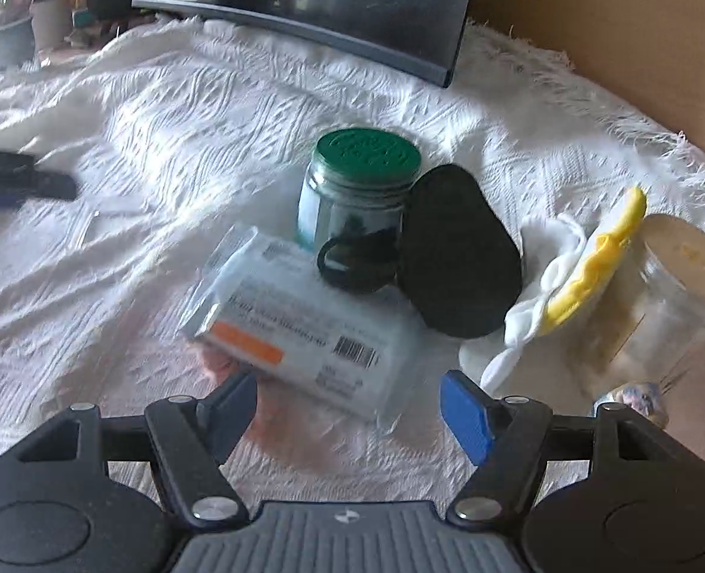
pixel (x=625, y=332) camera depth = 8.0 in
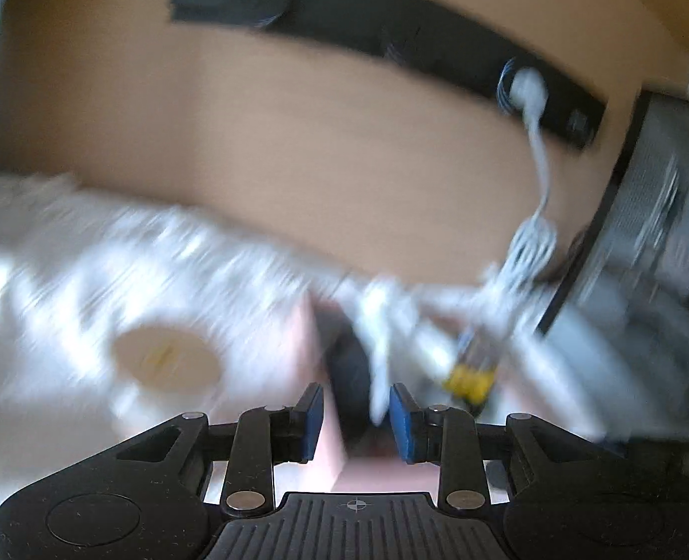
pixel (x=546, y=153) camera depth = 15.6 in
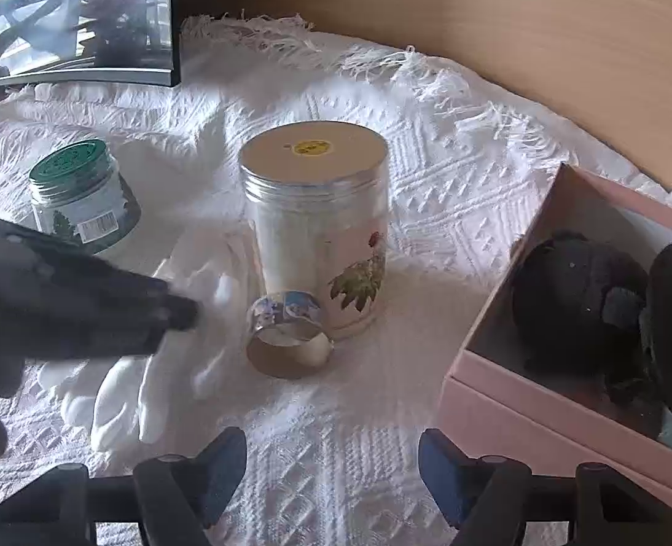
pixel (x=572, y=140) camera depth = 11.9 in
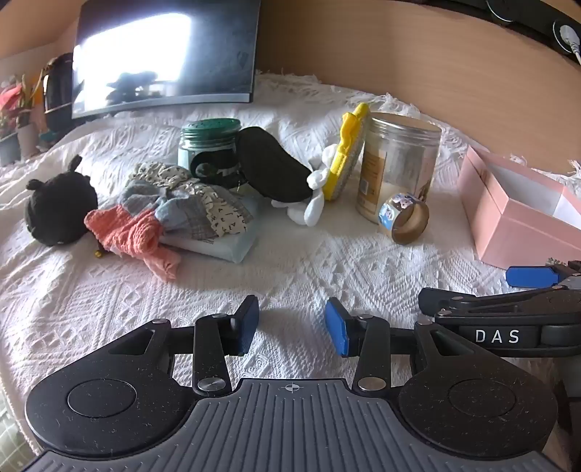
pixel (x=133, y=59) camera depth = 17.0 in
